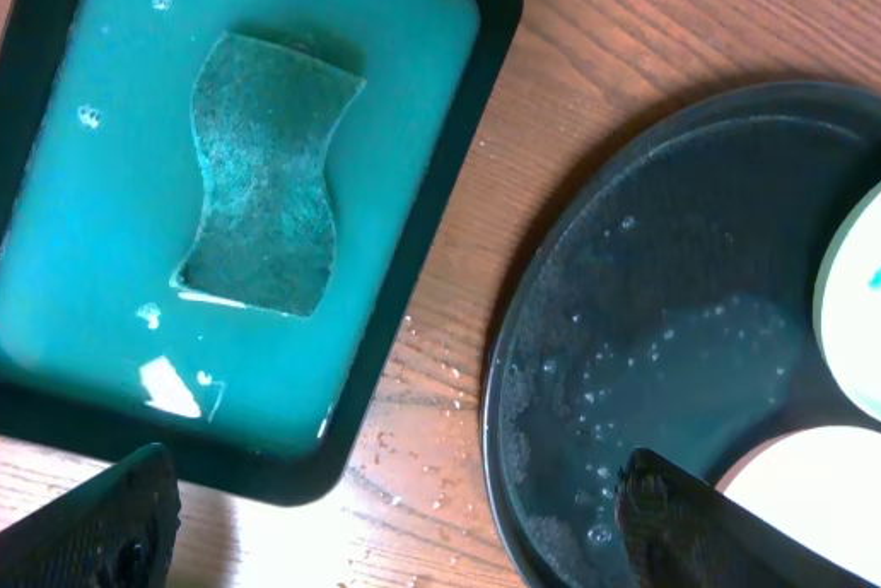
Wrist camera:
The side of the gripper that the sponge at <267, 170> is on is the left.
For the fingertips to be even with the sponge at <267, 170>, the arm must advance seven inches.
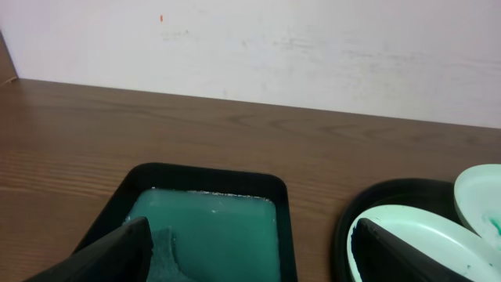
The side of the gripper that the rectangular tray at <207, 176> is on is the left.
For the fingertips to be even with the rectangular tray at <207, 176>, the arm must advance eight inches.
